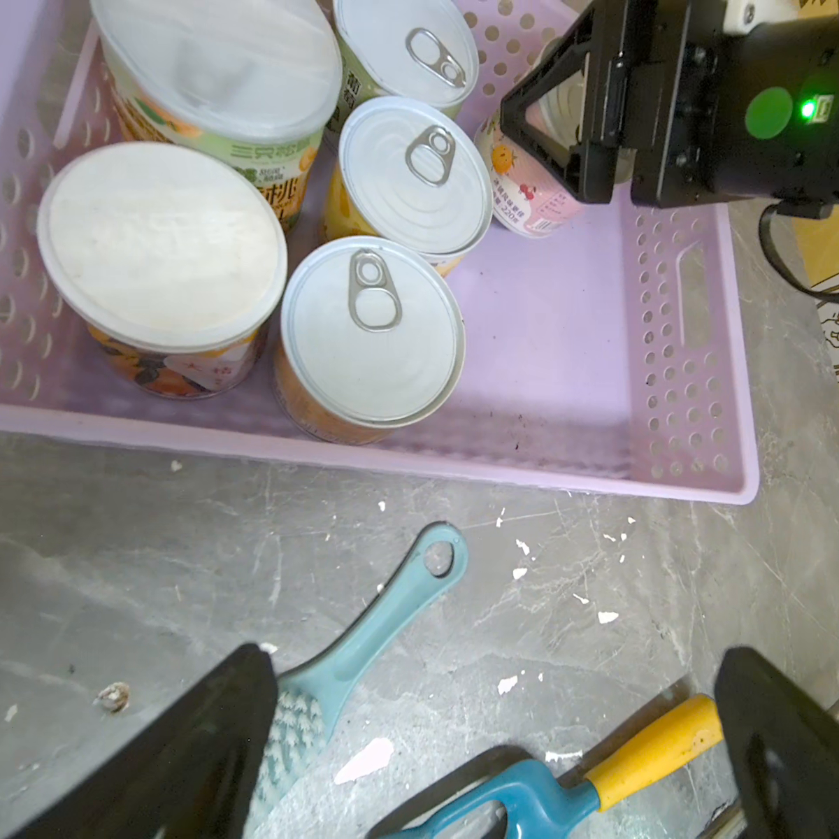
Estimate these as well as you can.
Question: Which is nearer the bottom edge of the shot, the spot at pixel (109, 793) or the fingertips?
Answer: the spot at pixel (109, 793)

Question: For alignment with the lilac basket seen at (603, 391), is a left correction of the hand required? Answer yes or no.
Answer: no

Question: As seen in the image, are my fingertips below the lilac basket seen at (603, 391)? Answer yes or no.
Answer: yes

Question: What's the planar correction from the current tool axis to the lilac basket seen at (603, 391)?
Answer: right: 8.2 centimeters, down: 5.2 centimeters

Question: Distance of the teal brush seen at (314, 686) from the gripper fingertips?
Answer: 14.6 centimeters

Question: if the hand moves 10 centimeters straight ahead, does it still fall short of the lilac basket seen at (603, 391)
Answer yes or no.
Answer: yes

